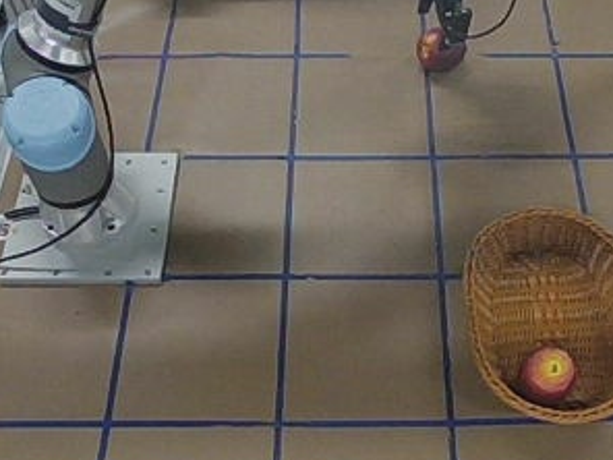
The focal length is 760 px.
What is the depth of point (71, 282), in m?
1.177
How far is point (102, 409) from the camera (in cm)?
107.2
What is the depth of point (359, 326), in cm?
113.7
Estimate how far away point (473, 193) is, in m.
1.258
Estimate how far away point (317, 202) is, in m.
1.252
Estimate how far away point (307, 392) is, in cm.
108.5
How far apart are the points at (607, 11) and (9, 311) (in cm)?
120.6
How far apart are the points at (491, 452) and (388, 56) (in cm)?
77.4
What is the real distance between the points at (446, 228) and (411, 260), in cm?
8.4
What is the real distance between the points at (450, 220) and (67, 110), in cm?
59.0
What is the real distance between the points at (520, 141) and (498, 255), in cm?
25.9
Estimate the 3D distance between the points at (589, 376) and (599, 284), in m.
0.151
